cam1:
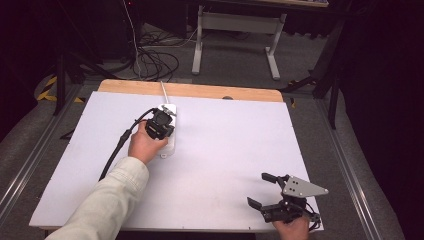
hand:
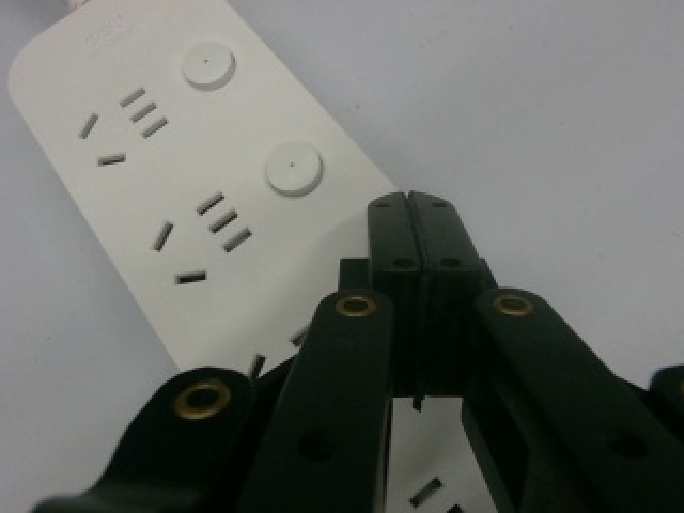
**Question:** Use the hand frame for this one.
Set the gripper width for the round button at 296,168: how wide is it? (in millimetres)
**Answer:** 14mm.

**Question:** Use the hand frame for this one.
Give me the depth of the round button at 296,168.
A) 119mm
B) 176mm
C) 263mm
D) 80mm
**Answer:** A

